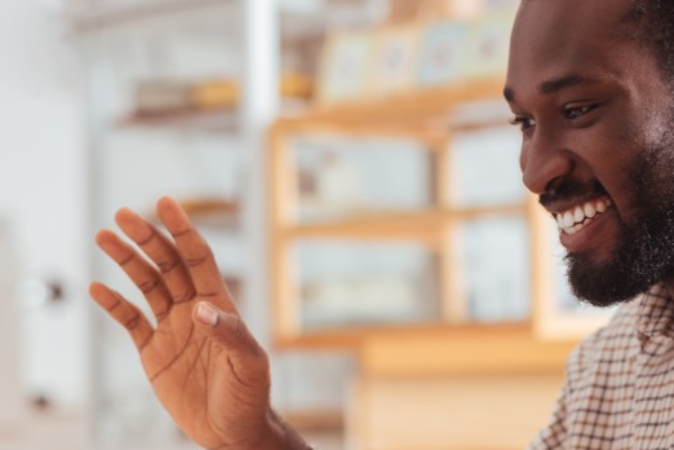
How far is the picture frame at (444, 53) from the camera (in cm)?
293.8
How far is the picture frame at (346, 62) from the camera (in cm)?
309.4
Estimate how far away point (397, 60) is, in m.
3.02
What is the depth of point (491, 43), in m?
2.85
